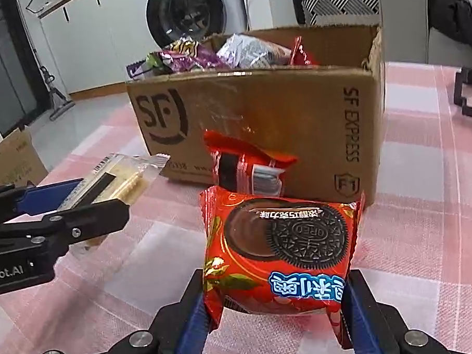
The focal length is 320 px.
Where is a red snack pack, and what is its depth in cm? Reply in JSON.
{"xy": [275, 256], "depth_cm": 10.7}
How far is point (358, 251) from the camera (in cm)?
22.2
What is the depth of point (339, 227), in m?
0.11
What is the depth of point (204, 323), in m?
0.10
